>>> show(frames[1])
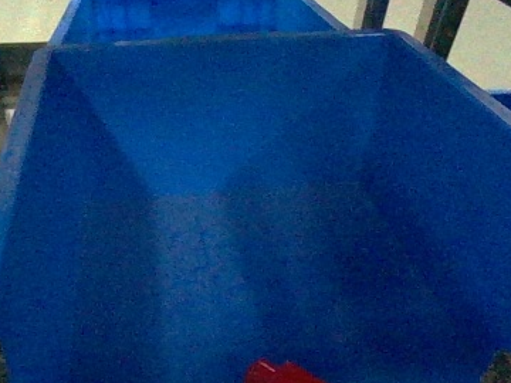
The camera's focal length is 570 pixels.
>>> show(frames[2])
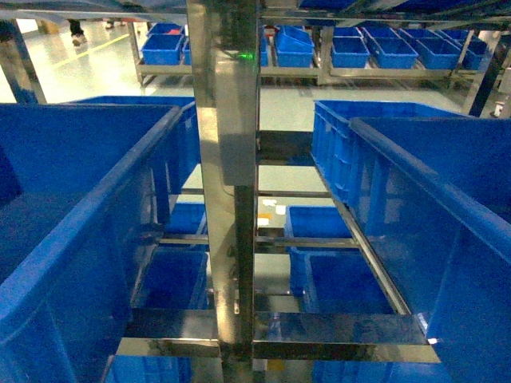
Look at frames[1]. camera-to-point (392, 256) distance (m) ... 0.553
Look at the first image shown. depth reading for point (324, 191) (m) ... 0.641
